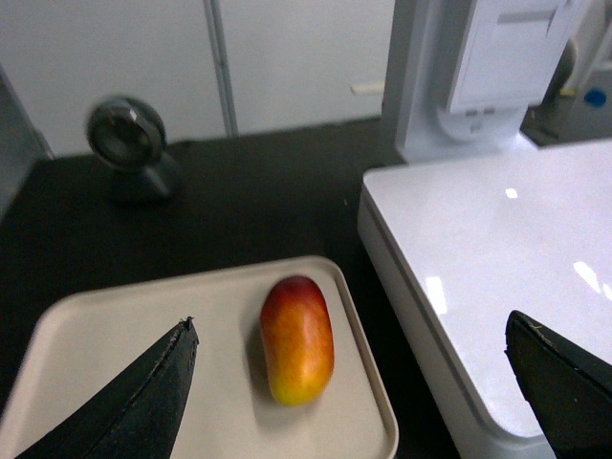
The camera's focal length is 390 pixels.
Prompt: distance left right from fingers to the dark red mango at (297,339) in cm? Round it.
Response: Laterally, the dark red mango at (297,339) lies away from the gripper tips by 2 centimetres left.

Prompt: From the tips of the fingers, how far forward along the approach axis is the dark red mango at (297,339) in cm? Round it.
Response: The fingertips would come level with the dark red mango at (297,339) after a forward move of 15 centimetres.

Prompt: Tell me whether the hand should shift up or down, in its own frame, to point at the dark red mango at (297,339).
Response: For pointing at the dark red mango at (297,339), the required vertical shift in the gripper's frame is down.

